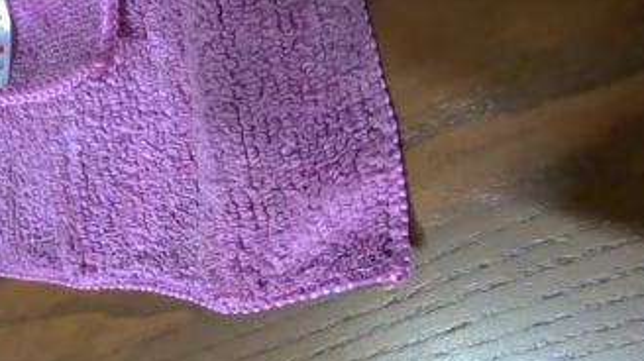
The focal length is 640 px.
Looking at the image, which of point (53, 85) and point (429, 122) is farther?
point (53, 85)

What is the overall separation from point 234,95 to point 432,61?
0.042 m

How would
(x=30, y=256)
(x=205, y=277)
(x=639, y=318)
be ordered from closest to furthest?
(x=639, y=318) < (x=205, y=277) < (x=30, y=256)

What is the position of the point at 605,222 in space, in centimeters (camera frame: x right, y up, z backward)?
(5.1, -0.8, -12.4)

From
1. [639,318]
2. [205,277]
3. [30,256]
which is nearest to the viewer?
[639,318]

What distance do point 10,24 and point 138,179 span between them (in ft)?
0.173

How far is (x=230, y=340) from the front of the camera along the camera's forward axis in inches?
6.49

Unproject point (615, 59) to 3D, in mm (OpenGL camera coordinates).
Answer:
(50, 21, -118)

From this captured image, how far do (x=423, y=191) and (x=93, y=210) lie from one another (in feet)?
0.292

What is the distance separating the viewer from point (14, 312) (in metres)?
0.202

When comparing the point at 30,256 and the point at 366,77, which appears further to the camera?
the point at 30,256

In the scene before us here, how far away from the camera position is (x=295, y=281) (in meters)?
0.141

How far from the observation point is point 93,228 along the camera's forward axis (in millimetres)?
169

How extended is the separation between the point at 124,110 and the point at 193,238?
0.125 feet

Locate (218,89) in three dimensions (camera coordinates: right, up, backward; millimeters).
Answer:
(-23, 20, -141)

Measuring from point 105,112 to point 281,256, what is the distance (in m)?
0.062

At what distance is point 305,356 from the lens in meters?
0.156

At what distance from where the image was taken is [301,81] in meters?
0.136

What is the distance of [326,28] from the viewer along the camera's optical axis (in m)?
0.134

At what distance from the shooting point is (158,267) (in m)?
0.164

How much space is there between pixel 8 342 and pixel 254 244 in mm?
121

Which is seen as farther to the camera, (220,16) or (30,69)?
(30,69)

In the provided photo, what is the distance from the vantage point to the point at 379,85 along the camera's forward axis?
0.442 feet
